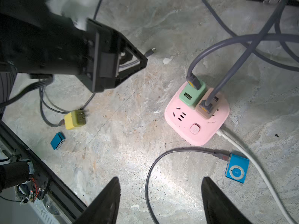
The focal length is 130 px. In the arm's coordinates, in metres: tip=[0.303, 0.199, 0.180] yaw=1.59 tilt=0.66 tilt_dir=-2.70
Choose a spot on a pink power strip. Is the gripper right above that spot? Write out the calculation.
Pink power strip: pixel (195, 121)
Spot straight below the gripper: (185, 150)
Gap right in the image ≈ 0.022 m
Gap up in the image ≈ 0.053 m
Image right, in the arm's axes = (cos(yaw), sin(yaw)) = (cos(1.59), sin(1.59)) = (-0.019, 1.000)
Image up, in the arm's axes = (-sin(yaw), cos(yaw)) = (-1.000, -0.019)
Move = gap right × image right + gap up × image up = 0.022 × (-0.019, 1.000) + 0.053 × (-1.000, -0.019) = (-0.053, 0.021) m
Goal = tip + move = (0.303, 0.199) + (-0.053, 0.021) = (0.250, 0.220) m
Length of the move = √((-0.053)² + 0.021²) = 0.057 m
Lined up (within 0.02 m)? 0.057 ≥ 0.02, so no
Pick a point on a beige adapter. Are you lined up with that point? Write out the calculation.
Beige adapter: pixel (201, 110)
Spot straight below the gripper: (185, 150)
Gap right in the image ≈ 0.033 m
Gap up in the image ≈ 0.064 m
Image right, in the arm's axes = (cos(yaw), sin(yaw)) = (cos(1.59), sin(1.59)) = (-0.019, 1.000)
Image up, in the arm's axes = (-sin(yaw), cos(yaw)) = (-1.000, -0.019)
Move = gap right × image right + gap up × image up = 0.033 × (-0.019, 1.000) + 0.064 × (-1.000, -0.019) = (-0.065, 0.032) m
Goal = tip + move = (0.303, 0.199) + (-0.065, 0.032) = (0.238, 0.231) m
Length of the move = √((-0.065)² + 0.032²) = 0.072 m
Lined up (within 0.02 m)? 0.072 ≥ 0.02, so no
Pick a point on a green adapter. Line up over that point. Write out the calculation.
Green adapter: pixel (191, 94)
Spot straight below the gripper: (185, 150)
Gap right in the image ≈ 0.020 m
Gap up in the image ≈ 0.088 m
Image right, in the arm's axes = (cos(yaw), sin(yaw)) = (cos(1.59), sin(1.59)) = (-0.019, 1.000)
Image up, in the arm's axes = (-sin(yaw), cos(yaw)) = (-1.000, -0.019)
Move = gap right × image right + gap up × image up = 0.020 × (-0.019, 1.000) + 0.088 × (-1.000, -0.019) = (-0.088, 0.018) m
Goal = tip + move = (0.303, 0.199) + (-0.088, 0.018) = (0.215, 0.217) m
Length of the move = √((-0.088)² + 0.018²) = 0.090 m
Lined up to begin with (within 0.02 m)? 0.090 ≥ 0.02, so no
